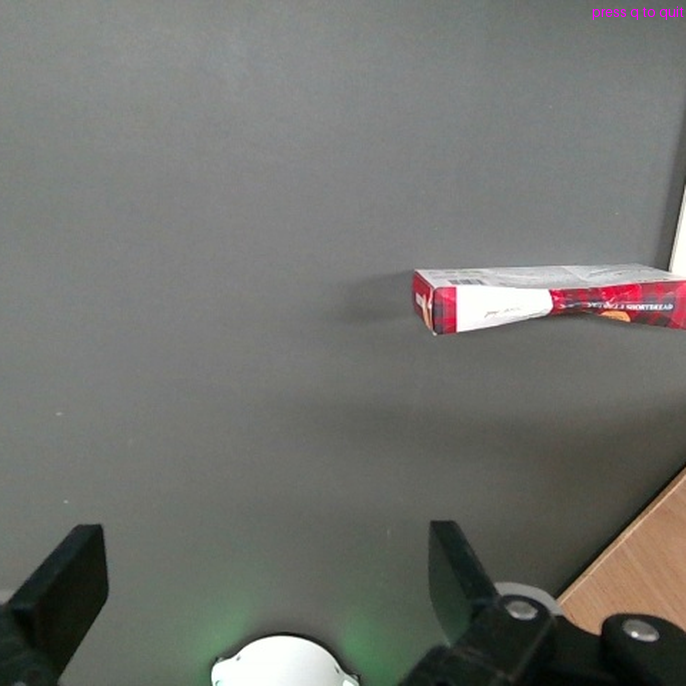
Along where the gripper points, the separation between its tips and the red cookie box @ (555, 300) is 27.7 cm.
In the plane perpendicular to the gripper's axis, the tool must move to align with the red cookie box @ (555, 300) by 20.9 cm right and 4.6 cm up.
